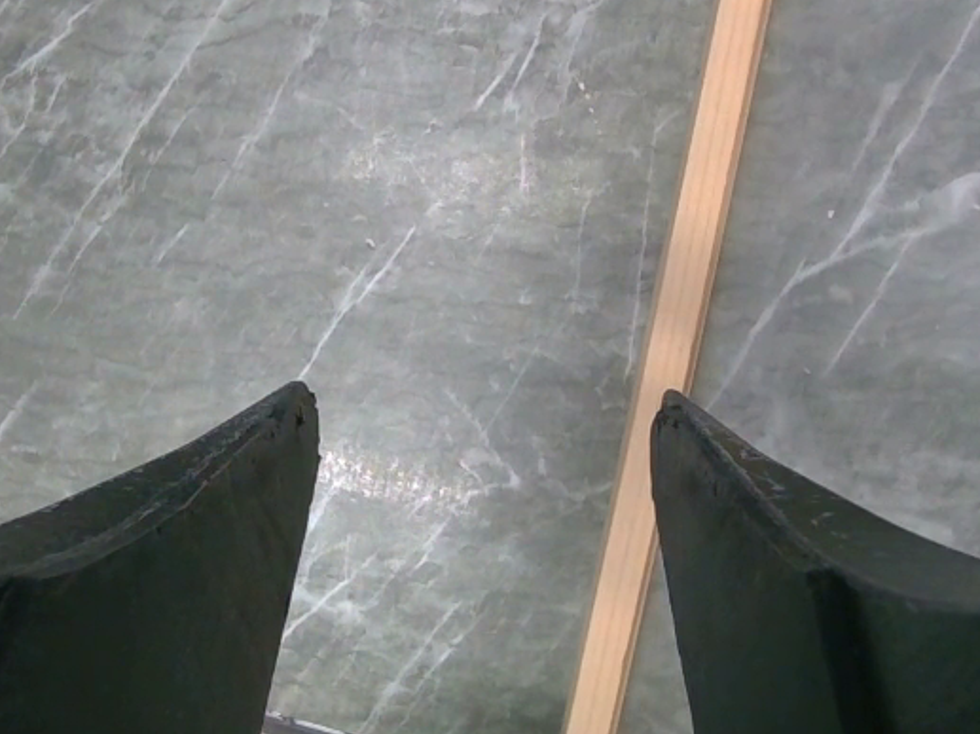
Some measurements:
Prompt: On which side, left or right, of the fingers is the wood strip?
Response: right

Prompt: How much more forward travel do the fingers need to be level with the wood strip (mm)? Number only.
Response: 121

